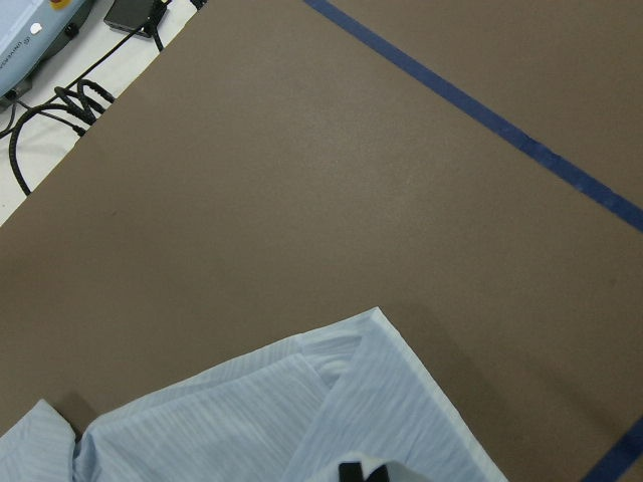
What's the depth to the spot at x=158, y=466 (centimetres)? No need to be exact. ~28 cm
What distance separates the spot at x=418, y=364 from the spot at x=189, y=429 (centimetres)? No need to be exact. ~14 cm
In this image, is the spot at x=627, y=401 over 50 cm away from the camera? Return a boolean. false
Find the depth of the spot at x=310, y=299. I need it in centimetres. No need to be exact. ~28 cm
